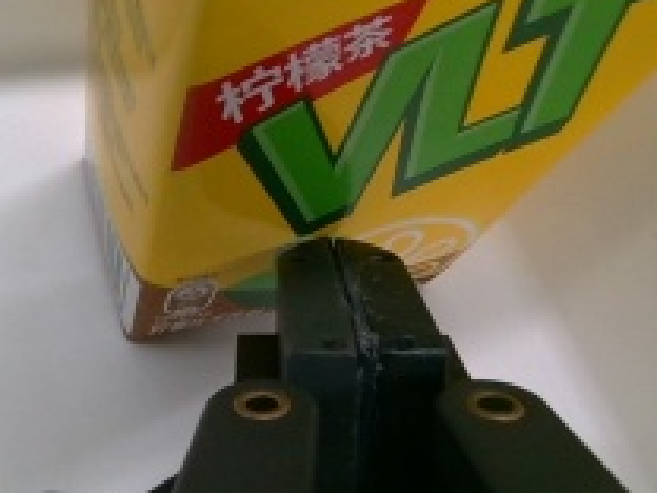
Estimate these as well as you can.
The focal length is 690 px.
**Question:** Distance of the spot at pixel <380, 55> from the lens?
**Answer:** approximately 8.5 cm

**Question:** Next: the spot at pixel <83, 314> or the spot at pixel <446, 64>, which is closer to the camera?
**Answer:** the spot at pixel <446, 64>

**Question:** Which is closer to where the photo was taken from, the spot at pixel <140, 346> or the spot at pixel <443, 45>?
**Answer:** the spot at pixel <443, 45>

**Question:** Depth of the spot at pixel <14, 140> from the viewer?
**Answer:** approximately 14.5 cm

